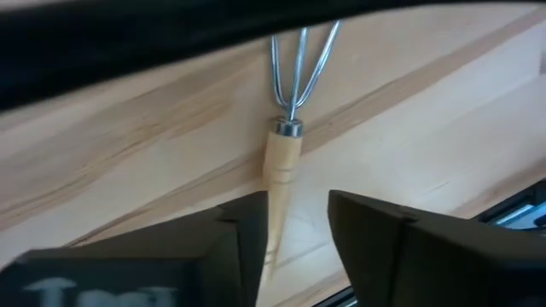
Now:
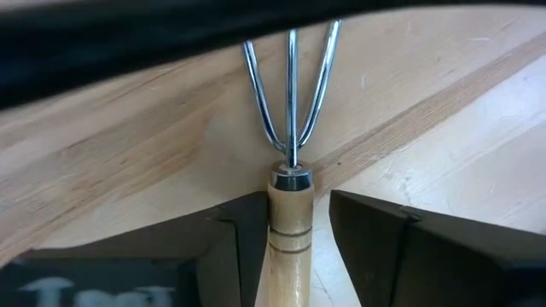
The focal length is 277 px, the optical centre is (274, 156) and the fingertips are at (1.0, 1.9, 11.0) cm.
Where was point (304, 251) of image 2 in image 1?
[289, 183]
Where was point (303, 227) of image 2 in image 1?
[291, 165]
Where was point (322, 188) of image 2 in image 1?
[312, 143]
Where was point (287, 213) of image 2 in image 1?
[280, 154]
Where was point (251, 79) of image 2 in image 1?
[271, 56]
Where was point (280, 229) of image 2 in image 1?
[273, 166]
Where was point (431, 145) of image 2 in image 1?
[404, 112]
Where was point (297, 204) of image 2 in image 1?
[288, 147]
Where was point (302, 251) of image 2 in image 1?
[288, 184]
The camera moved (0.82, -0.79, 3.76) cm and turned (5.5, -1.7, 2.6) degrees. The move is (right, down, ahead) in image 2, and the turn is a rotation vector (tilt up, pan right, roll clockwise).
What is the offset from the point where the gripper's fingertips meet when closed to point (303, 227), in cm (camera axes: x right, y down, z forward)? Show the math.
In image 1: (291, 165)
Lens distortion: small
Corrected for the turn = (291, 165) rotated by (-5.5, 1.7, -2.6) degrees = (300, 191)
Parallax in y = 191 − 227 = -36 px
Pixels from centre = 191 − 156 = 35 px
Depth = (focal length × move down − pixels from centre × move ahead) ÷ parallax = (277 × (-0.79) − 35 × 3.76) ÷ (-36) = (-218.83 − 131.6) ÷ (-36) = -350.43 ÷ (-36) = 9.7 cm
Right of the camera = (x − centre x) × depth ÷ focal length = (303 − 274) × 9.7 ÷ 277 = 1.0 cm
Down from the camera = (y − centre y) × depth ÷ focal length = (227 − 156) × 9.7 ÷ 277 = 2.5 cm
From the fingertips = (right, down, depth) − fingertips = (1.0, 2.5, 9.7) − (1.0, 1.9, 11.0) = (0.0, 0.6, -1.3) cm
Between the fingers? yes
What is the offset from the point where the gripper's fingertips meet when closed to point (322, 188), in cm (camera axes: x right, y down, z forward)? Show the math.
In image 1: (312, 143)
Lens distortion: small, but the parallax is too slight for a reliable depth
Depth by eye ≈ 12.0 cm
Right of the camera = (x − centre x) × depth ÷ focal length = (322 − 274) × 12.0 ÷ 277 = 2.1 cm
Down from the camera = (y − centre y) × depth ÷ focal length = (188 − 156) × 12.0 ÷ 277 = 1.4 cm
From the fingertips = (right, down, depth) − fingertips = (2.1, 1.4, 12.0) − (1.0, 1.9, 11.0) = (1.1, -0.5, 1.0) cm
Between the fingers? maybe
